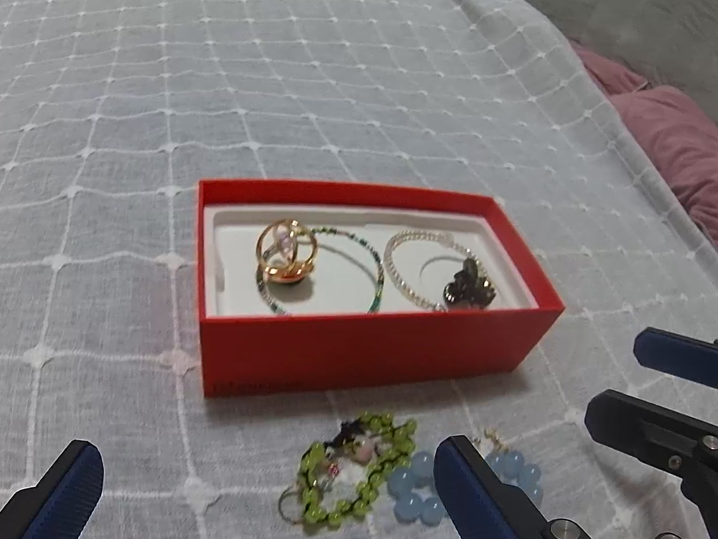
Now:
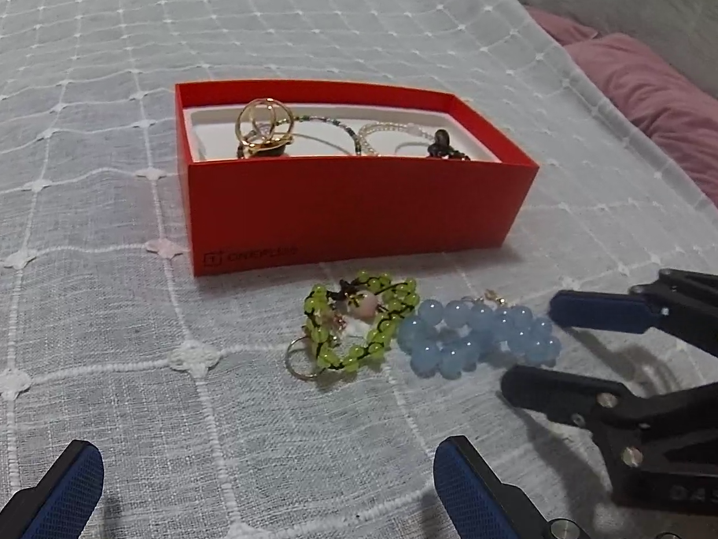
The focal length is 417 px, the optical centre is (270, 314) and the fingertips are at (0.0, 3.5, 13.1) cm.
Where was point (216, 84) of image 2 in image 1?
[241, 183]
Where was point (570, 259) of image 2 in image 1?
[579, 385]
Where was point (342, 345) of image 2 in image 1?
[333, 491]
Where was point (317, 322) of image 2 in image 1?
[309, 482]
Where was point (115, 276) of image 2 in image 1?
[128, 393]
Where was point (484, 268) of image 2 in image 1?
[489, 400]
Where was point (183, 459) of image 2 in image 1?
out of view
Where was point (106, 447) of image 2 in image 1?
out of view
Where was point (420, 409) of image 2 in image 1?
out of view
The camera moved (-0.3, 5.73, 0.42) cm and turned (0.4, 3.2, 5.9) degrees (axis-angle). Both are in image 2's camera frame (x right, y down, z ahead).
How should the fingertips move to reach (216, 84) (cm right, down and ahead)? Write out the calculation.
Same point in image 1: (241, 183)
Lens distortion: too large to triangulate
Estimated depth ≈ 18.9 cm
Right of the camera ≈ -2.7 cm
Down from the camera ≈ -11.7 cm
From the fingertips = (right, down, depth) - fingertips = (-2.7, -11.7, 18.9) - (0.0, 3.5, 13.1) = (-2.7, -15.2, 5.8) cm
Would closing now pinch that exact spot? no
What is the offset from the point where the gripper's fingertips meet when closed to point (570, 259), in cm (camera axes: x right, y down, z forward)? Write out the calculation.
Same point in image 1: (579, 385)
Lens distortion: too large to triangulate
Estimated depth ≈ 20.2 cm
Right of the camera ≈ 18.1 cm
Down from the camera ≈ -3.3 cm
From the fingertips = (right, down, depth) - fingertips = (18.1, -3.3, 20.2) - (0.0, 3.5, 13.1) = (18.1, -6.8, 7.1) cm
Would closing now pinch that exact spot? no
